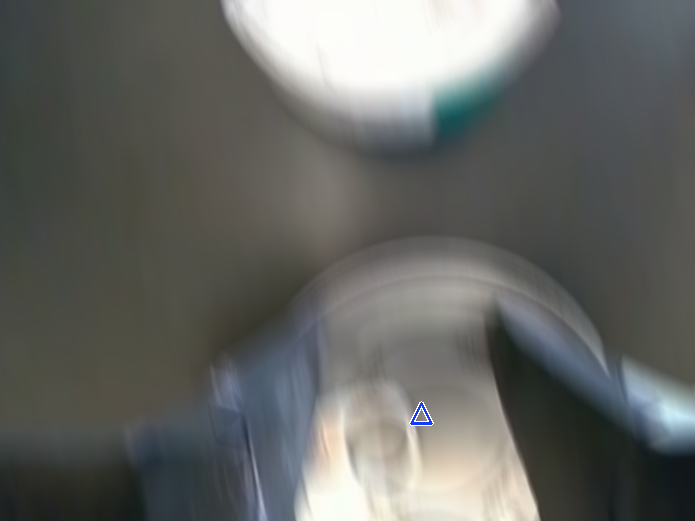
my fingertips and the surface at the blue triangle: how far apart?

~0.020 m

